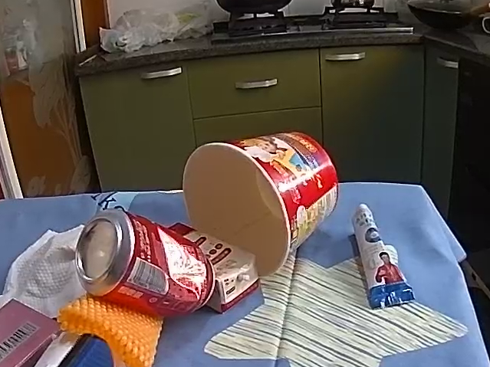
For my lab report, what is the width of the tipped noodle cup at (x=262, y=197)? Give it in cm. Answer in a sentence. The estimated width of the tipped noodle cup at (x=262, y=197) is 12.9 cm.
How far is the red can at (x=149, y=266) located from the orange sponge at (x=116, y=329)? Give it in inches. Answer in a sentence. Measured in 3D, the distance from the red can at (x=149, y=266) to the orange sponge at (x=116, y=329) is 2.2 in.
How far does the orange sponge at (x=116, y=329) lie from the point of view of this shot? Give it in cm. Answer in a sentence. The camera sees the orange sponge at (x=116, y=329) at a depth of 27.8 cm.
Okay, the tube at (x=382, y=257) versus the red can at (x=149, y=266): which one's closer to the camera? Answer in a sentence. Between the tube at (x=382, y=257) and the red can at (x=149, y=266), the one closer to the camera is the red can.
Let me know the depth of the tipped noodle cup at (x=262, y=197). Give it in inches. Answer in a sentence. Measured from the camera, the tipped noodle cup at (x=262, y=197) is 15.8 in away.
